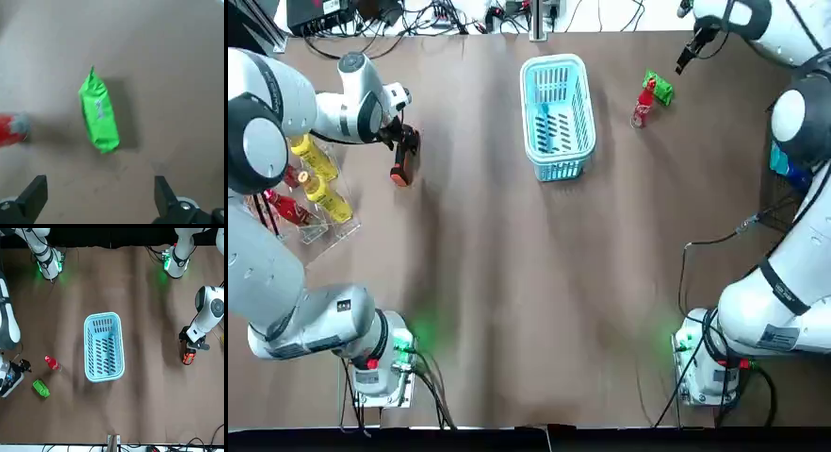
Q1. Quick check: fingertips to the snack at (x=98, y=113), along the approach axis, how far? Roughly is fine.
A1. 10 cm

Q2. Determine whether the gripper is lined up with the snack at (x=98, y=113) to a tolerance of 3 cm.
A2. no

